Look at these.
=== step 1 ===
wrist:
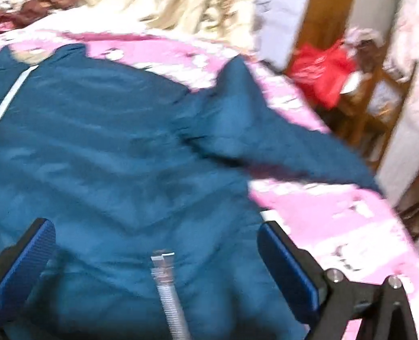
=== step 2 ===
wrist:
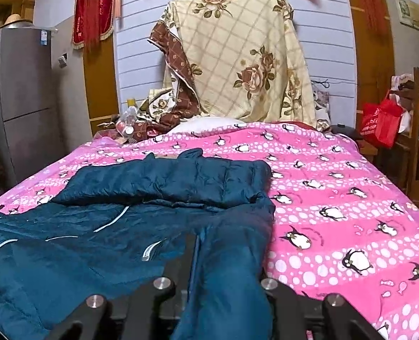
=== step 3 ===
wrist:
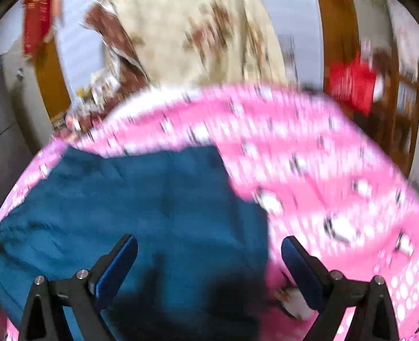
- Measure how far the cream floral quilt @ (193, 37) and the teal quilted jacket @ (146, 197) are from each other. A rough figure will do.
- 33 inches
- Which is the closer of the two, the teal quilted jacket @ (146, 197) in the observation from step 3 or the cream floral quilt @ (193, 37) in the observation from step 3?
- the teal quilted jacket
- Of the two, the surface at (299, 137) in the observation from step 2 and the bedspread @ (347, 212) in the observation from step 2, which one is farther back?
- the surface at (299, 137) in the observation from step 2
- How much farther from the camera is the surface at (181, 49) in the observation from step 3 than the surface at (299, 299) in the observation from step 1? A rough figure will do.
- 26 inches
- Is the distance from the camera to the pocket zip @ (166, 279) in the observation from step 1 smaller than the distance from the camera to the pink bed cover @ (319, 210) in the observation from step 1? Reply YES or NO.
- YES
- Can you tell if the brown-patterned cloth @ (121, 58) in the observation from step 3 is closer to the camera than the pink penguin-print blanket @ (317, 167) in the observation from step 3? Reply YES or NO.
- NO
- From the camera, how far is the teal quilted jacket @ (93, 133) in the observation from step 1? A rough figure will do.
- 9 inches
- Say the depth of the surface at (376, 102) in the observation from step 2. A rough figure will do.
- 44 inches
